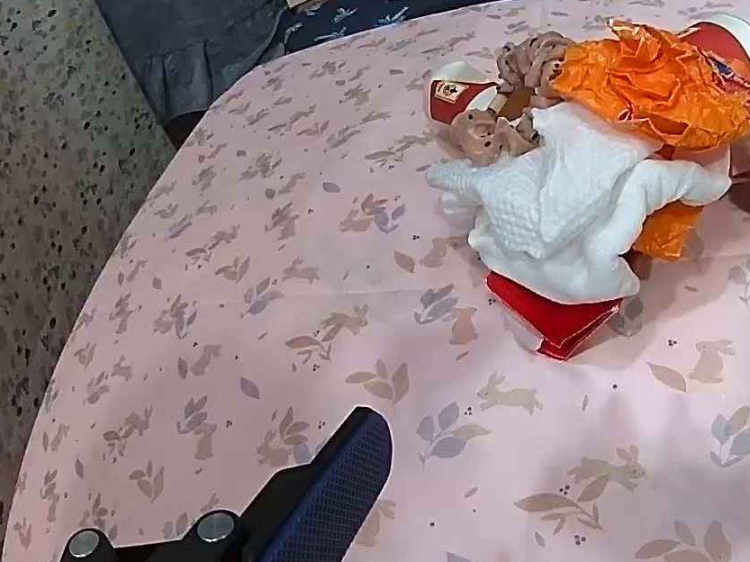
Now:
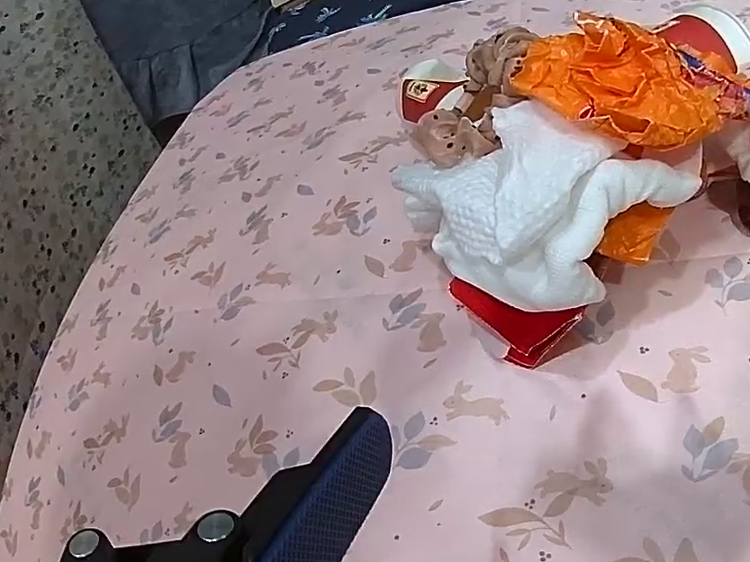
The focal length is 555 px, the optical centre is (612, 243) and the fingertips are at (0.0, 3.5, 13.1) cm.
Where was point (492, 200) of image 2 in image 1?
[534, 197]
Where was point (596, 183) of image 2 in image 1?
[634, 181]
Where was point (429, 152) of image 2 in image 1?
[465, 150]
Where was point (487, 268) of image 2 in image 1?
[525, 263]
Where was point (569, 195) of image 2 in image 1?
[610, 193]
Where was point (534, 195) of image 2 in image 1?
[577, 192]
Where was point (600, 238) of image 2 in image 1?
[638, 233]
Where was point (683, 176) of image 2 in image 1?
[715, 177]
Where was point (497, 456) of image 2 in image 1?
[531, 444]
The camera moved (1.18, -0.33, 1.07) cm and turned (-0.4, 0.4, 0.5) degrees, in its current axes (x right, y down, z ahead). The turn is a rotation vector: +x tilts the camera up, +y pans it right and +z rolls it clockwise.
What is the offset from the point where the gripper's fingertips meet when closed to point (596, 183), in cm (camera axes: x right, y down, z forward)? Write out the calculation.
Same point in image 1: (634, 181)
Lens distortion: small
Corrected for the turn = (634, 181) rotated by (0.4, -0.4, -0.5) degrees = (630, 177)
Disparity in x = 630 - 596 = 34 px
Pixels from centre = 630 - 612 = 18 px
Depth = (focal length * move right - pixels from centre * move ahead) / disparity = (555 * 1.18 - 18 * 1.07) / 34 = (654.9 - 19.26) / 34 = 635.64 / 34 = 18.7 cm
Right of the camera = (x - centre x) * depth / focal length = (596 - 612) * 18.7 / 555 = -0.5 cm
Down from the camera = (y - centre y) * depth / focal length = (183 - 243) * 18.7 / 555 = -2.0 cm
From the fingertips = (right, down, depth) - fingertips = (-0.5, -2.0, 18.7) - (0.0, 3.5, 13.1) = (-0.5, -5.5, 5.6) cm
Would the fingertips close on that exact spot? no
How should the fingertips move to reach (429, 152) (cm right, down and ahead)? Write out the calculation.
Same point in image 1: (465, 150)
Lens distortion: too large to triangulate
Depth: about 23.6 cm
Right of the camera: about -8.2 cm
Down from the camera: about -4.1 cm
From the fingertips = (right, down, depth) - fingertips = (-8.2, -4.1, 23.6) - (0.0, 3.5, 13.1) = (-8.2, -7.6, 10.5) cm
Would the fingertips close on that exact spot? no
